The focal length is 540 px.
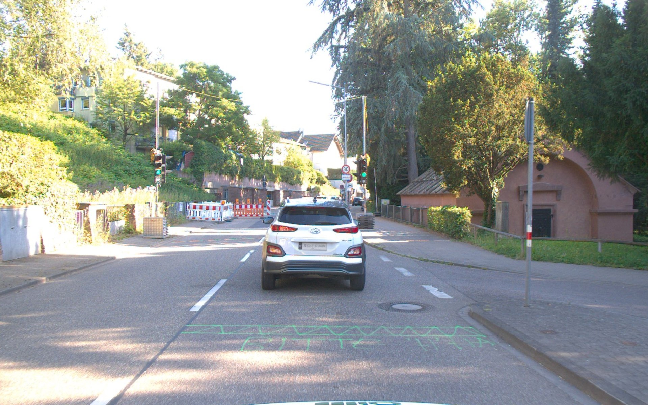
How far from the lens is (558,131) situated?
51.6 feet

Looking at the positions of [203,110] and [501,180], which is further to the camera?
[203,110]

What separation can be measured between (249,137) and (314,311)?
64.3 m

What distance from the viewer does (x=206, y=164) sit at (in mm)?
50818

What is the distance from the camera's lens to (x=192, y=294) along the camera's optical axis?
9.09 metres

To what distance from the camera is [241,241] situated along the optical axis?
1980cm

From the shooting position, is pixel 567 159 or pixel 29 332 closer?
pixel 29 332

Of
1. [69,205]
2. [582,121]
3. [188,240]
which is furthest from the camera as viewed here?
[188,240]

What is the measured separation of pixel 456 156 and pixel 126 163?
33.0 m

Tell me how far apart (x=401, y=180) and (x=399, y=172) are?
5683 millimetres

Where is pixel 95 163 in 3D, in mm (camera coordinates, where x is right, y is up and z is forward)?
(-17024, 2446, 39684)

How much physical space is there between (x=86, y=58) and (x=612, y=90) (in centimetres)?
1256

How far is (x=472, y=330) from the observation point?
22.2 feet

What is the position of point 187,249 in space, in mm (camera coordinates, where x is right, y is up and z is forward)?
(-4563, -1533, 17480)

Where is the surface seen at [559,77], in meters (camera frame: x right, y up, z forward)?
(6.51, 3.29, 15.39)

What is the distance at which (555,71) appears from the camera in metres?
15.5

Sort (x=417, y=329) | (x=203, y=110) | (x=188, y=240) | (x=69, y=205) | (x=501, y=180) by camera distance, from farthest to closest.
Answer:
(x=203, y=110), (x=501, y=180), (x=188, y=240), (x=69, y=205), (x=417, y=329)

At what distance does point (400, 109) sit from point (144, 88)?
124 ft

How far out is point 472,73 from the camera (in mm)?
20501

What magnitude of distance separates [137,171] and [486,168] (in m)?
31.4

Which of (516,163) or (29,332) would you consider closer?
(29,332)

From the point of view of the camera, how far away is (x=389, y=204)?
37067 mm

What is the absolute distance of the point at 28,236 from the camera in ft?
46.7
